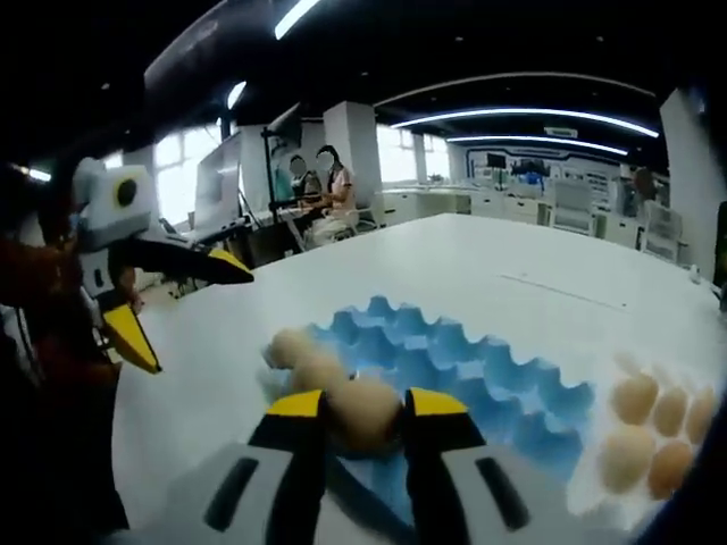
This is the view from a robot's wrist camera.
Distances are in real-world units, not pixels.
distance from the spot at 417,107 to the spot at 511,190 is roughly 325 centimetres
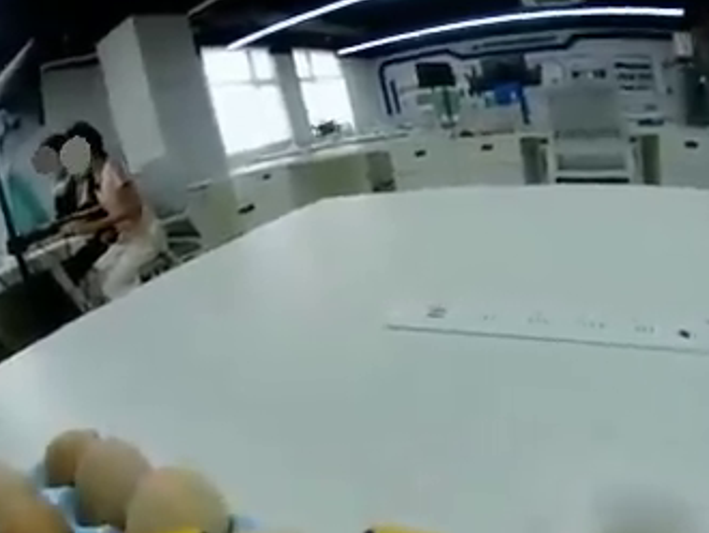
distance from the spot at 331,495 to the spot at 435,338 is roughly 16 centimetres
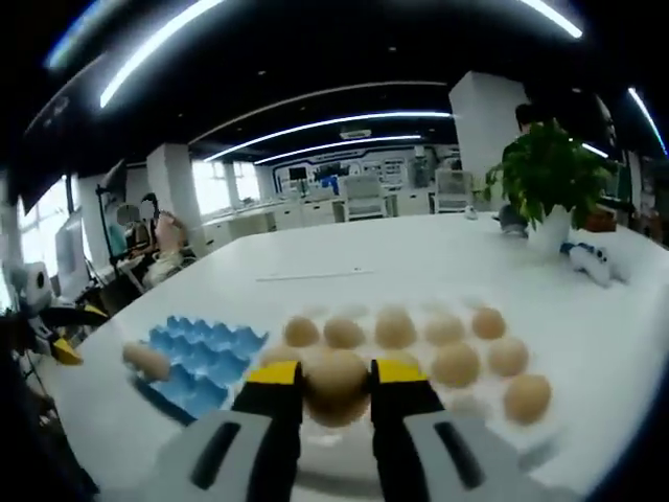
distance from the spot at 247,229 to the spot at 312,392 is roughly 356 centimetres
